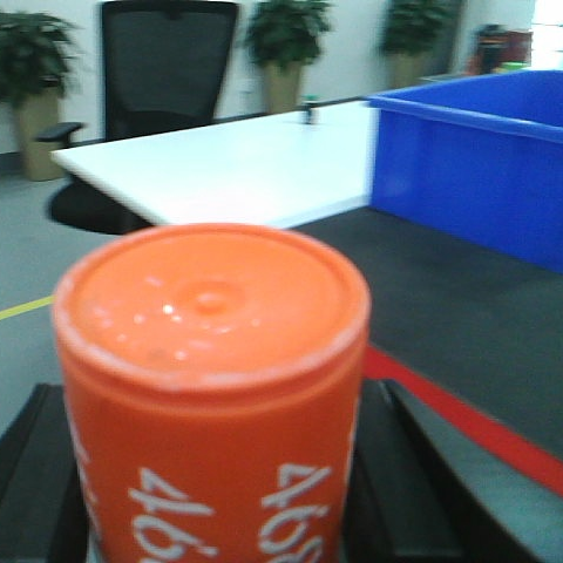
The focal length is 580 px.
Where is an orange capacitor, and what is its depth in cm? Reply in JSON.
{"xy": [210, 388], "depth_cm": 7.0}
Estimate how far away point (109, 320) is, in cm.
8.0
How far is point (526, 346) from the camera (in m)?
0.61
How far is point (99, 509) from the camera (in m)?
0.08
